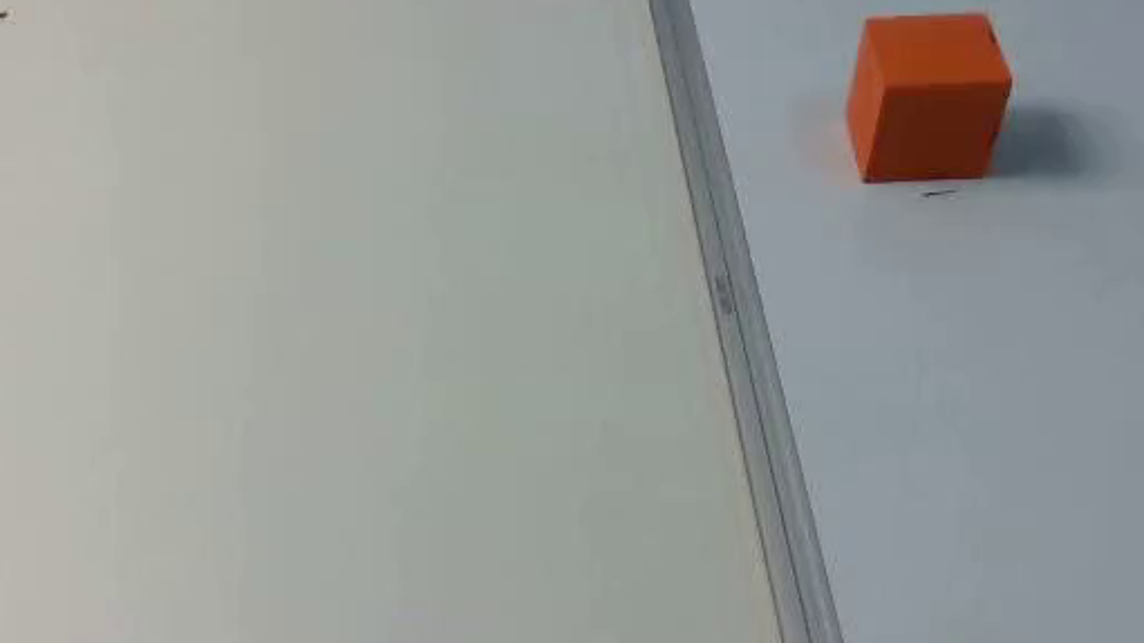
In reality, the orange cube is 6.4 centimeters wide.
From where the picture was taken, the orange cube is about 54.5 centimeters away.
